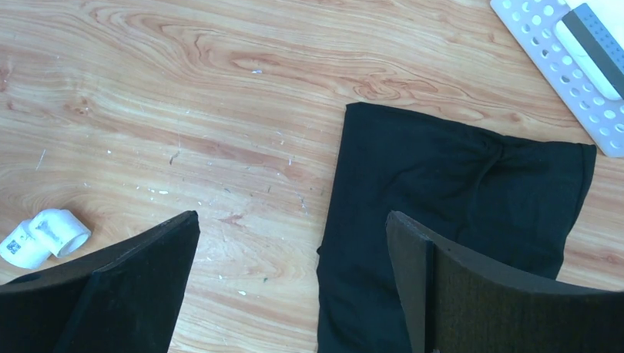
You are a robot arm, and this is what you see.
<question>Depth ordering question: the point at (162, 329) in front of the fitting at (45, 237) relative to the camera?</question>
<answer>Yes.</answer>
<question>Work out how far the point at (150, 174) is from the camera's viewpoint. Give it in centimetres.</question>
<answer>32.5 cm.</answer>
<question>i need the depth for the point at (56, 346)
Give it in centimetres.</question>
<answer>6.5 cm.</answer>
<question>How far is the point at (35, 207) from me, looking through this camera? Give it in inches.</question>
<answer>12.7 in.</answer>
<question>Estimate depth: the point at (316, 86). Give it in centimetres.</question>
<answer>33.0 cm.</answer>
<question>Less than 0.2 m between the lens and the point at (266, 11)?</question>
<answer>No.</answer>
